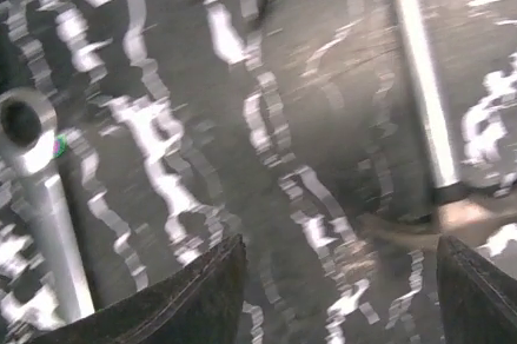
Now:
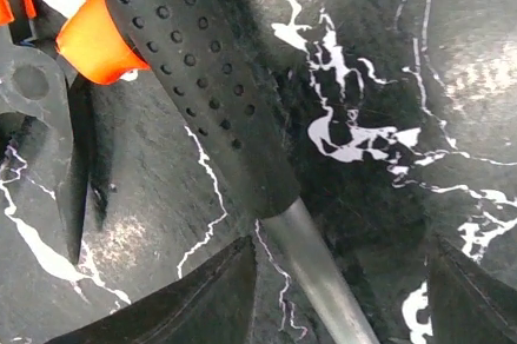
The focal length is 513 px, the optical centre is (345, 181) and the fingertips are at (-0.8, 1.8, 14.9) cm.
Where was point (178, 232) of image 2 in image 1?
[319, 32]
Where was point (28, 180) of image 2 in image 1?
out of view
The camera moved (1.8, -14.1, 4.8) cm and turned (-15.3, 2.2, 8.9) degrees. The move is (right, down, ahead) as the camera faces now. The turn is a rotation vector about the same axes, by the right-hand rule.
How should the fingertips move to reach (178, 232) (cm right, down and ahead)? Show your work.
Same point in image 1: (319, 32)
Lens distortion: small
Without the rotation = (319, 32) rotated by (15.3, -2.2, -8.9) degrees = (257, -125)
Parallax in y = -125 - 232 = -357 px
Pixels from centre = -125 - 181 = -306 px
Depth = (focal length * move down - pixels from centre * move ahead) / parallax = (513 * (-14.1) - (-306) * 4.8) / (-357) = (-7233.3 - (-1468.8)) / (-357) = -5764.5 / (-357) = 16.1 cm
Right of the camera = (x - centre x) * depth / focal length = (178 - 345) * 16.1 / 513 = -5.2 cm
Down from the camera = (y - centre y) * depth / focal length = (232 - 181) * 16.1 / 513 = 1.6 cm
Offset = (right, down, depth) - fingertips = (-5.2, 1.6, 16.1) - (-0.8, 1.8, 14.9) = (-4.4, -0.2, 1.2) cm
Would closing now pinch that exact spot? maybe
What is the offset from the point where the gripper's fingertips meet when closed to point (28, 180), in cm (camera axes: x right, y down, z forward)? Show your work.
Same point in image 1: out of view, so can't triangulate
Depth: about 15.1 cm
Right of the camera: about -9.5 cm
Down from the camera: about 0.0 cm
Offset = (right, down, depth) - fingertips = (-9.5, 0.0, 15.1) - (-0.8, 1.8, 14.9) = (-8.7, -1.8, 0.2) cm
Would closing now pinch that exact spot? no
